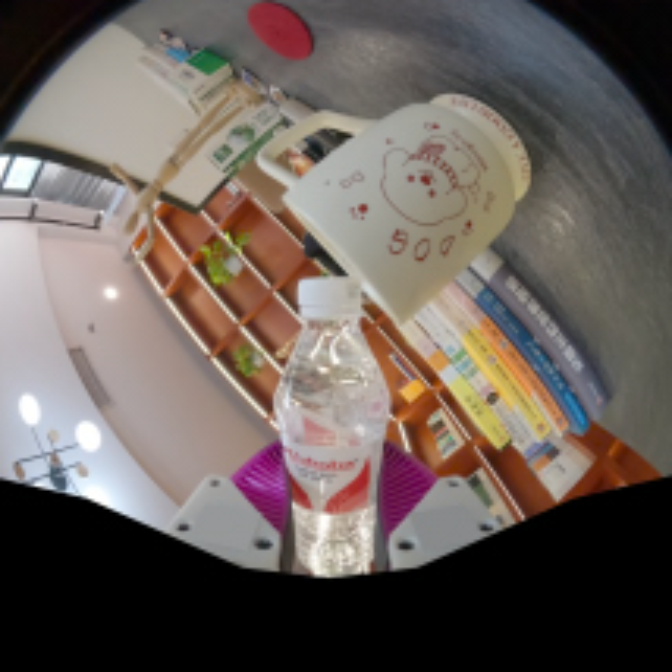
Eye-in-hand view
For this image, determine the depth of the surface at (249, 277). The distance from the camera to the surface at (249, 277) comes out to 239 centimeters.
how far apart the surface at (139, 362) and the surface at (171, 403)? The estimated distance from the surface at (171, 403) to the surface at (139, 362) is 42 centimeters.
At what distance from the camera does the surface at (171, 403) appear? The depth of the surface at (171, 403) is 180 centimeters.
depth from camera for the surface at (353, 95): From the viewpoint of this photo, the surface at (353, 95) is 16 centimeters away.
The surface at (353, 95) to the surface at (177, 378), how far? The distance of the surface at (353, 95) from the surface at (177, 378) is about 239 centimeters.
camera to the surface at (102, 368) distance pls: From the lens, the surface at (102, 368) is about 138 centimeters away.
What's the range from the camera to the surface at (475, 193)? Looking through the camera, the surface at (475, 193) is about 9 centimeters away.
